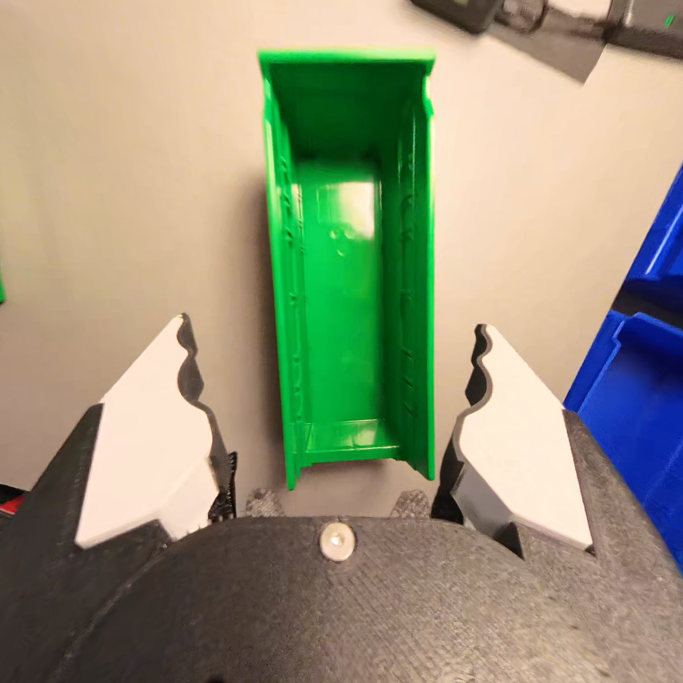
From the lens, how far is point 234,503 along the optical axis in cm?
31.6

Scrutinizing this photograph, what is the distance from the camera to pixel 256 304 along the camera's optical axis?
11.37 inches

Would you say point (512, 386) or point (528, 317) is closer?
point (512, 386)

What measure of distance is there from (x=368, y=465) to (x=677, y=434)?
0.415 meters

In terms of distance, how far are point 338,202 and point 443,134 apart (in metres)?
0.117

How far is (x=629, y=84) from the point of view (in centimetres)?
27.6

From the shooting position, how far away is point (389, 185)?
0.256 m

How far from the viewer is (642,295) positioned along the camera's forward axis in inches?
15.76

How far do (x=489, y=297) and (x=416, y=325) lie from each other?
0.132 meters

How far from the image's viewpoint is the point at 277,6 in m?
0.251

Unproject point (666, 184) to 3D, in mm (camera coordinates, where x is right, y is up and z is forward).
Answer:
(320, 155, 291)

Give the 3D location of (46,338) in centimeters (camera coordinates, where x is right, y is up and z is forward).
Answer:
(-28.5, 0.4, 28.2)

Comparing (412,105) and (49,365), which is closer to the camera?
(412,105)

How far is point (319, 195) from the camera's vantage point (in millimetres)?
274

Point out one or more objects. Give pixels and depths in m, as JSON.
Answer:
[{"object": "single green bin", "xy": [348, 274], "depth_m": 0.287}]

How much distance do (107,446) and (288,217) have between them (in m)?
0.183

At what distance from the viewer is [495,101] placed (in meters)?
0.272

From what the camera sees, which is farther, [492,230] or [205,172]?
[492,230]
